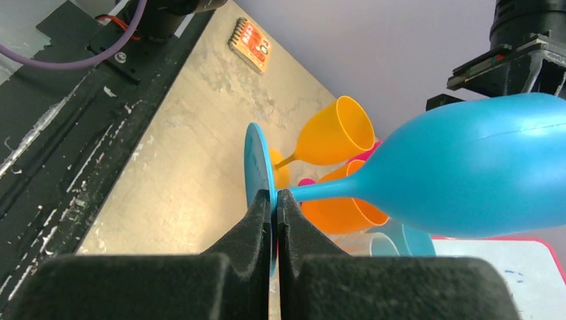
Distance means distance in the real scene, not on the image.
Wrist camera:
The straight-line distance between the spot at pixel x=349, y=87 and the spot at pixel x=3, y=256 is 29 in.
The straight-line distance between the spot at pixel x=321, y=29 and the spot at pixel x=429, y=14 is 9 in.
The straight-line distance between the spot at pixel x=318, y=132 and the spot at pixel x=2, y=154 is 13 in.
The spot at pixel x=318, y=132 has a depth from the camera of 17 in.
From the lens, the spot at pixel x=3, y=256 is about 10 in away.
